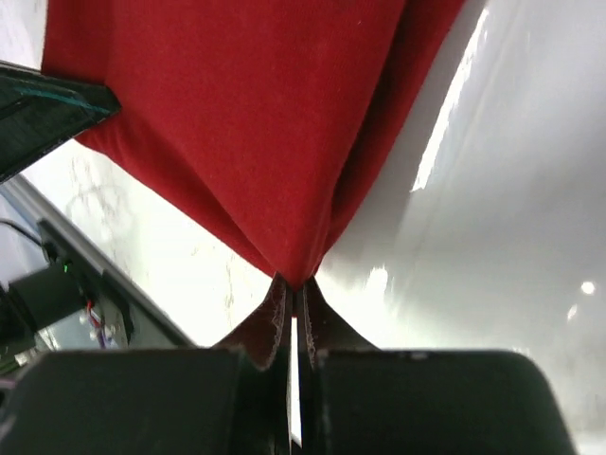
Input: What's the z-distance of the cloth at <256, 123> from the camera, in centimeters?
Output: Around 14.4 cm
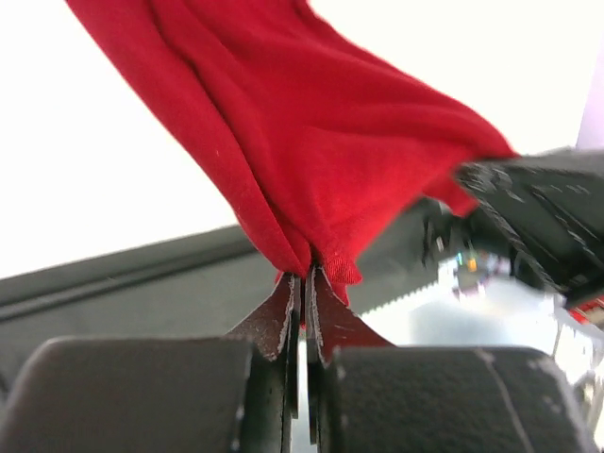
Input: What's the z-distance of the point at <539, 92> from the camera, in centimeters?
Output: Around 49.6 cm
